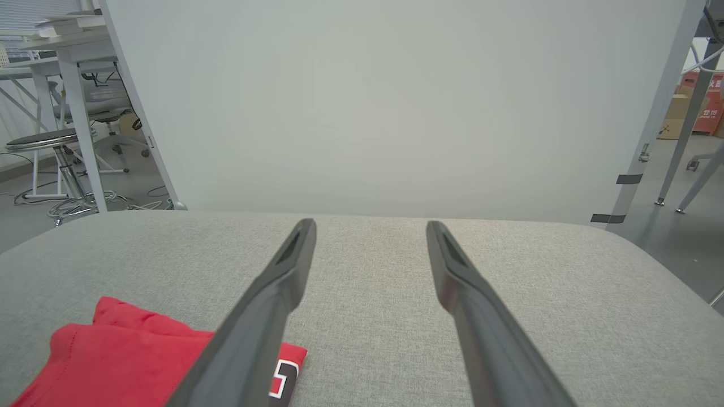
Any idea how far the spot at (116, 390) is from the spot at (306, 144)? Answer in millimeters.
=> ~560mm
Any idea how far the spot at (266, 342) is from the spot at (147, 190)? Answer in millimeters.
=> ~2152mm
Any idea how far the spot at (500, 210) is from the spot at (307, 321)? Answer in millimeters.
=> ~528mm
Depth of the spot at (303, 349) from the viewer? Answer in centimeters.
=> ~24.9cm
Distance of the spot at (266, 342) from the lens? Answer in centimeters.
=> ~6.5cm
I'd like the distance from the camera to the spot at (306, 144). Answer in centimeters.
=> ~68.3cm
